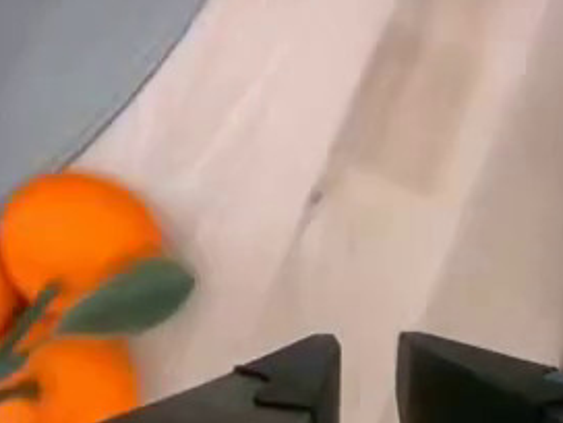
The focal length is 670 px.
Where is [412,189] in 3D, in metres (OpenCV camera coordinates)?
(0.040, -0.006, 0.206)

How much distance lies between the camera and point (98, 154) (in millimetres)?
206

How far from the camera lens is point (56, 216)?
0.566 feet

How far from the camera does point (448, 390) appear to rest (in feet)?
0.268

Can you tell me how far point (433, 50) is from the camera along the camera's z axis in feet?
0.681

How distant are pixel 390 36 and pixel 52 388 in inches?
5.50

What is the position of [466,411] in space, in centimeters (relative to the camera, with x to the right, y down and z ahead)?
(2.2, 2.3, 7.6)

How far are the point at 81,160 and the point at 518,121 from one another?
136 millimetres

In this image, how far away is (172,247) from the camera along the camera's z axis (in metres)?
0.203

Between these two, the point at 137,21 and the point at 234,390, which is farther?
the point at 137,21

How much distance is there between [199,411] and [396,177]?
0.151 m

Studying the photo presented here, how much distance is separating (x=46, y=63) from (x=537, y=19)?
0.152 m

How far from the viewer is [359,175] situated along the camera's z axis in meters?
0.205

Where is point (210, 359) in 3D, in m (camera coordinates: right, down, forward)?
(-0.021, 0.044, 0.199)

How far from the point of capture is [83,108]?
0.692 feet

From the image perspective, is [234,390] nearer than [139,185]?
Yes

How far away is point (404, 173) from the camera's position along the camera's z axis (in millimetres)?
206

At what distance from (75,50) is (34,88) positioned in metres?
0.017

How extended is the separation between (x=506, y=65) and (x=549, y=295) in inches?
2.88

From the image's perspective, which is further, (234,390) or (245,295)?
(245,295)

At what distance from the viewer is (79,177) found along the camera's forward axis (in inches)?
7.08
